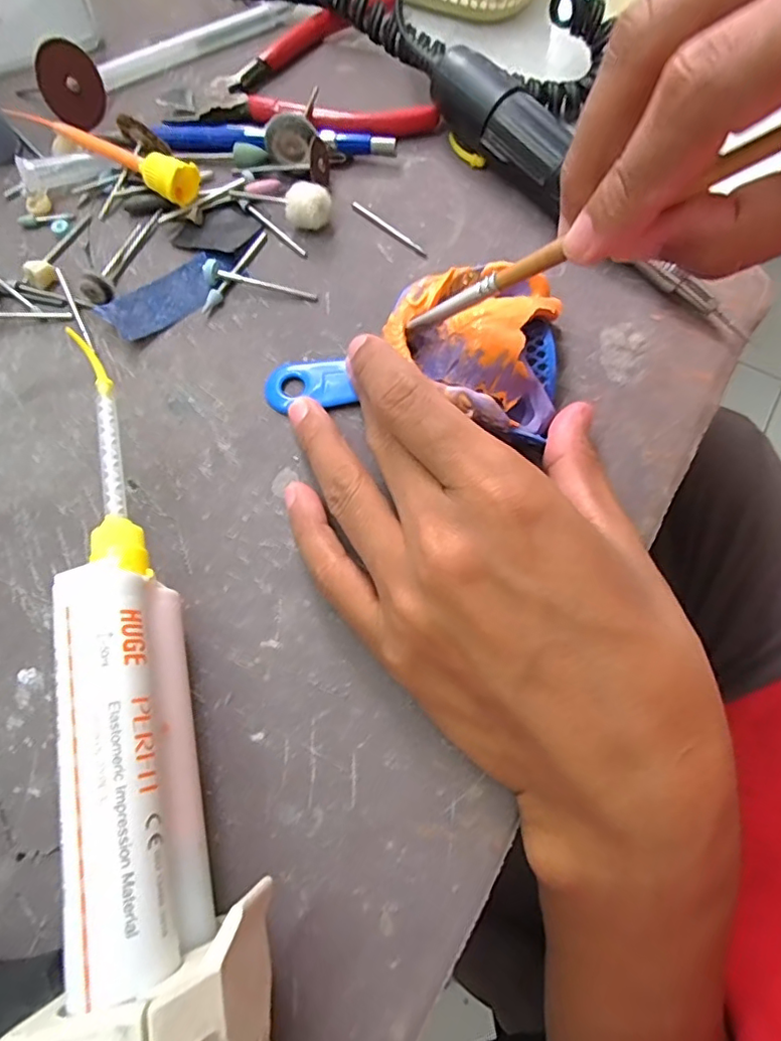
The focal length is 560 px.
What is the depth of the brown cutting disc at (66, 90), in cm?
25.3
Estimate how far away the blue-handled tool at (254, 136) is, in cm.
25.5
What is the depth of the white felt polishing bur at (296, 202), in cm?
24.0
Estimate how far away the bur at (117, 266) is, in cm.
23.3
